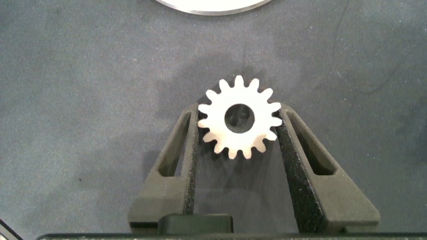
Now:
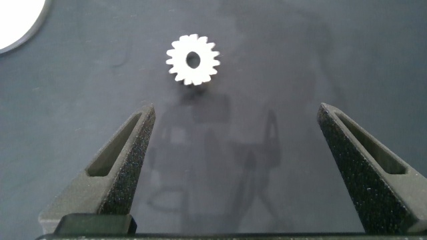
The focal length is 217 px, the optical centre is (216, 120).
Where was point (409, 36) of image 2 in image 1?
out of view
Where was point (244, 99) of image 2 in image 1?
out of view
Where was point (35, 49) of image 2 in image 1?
[260, 19]
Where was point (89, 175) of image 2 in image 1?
on the gripper
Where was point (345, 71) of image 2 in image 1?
out of view
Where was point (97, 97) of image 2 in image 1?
[309, 123]
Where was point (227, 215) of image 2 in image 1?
out of view
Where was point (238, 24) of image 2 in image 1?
out of view
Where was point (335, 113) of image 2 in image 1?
on the gripper
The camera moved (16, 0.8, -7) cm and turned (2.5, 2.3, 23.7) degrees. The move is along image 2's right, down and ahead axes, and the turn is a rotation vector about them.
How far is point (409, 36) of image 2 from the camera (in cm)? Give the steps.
Match in image 1: out of view, so can't triangulate
Estimated depth ≈ 21.9 cm
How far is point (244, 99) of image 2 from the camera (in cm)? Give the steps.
Match in image 1: out of view, so can't triangulate
Estimated depth ≈ 21.3 cm
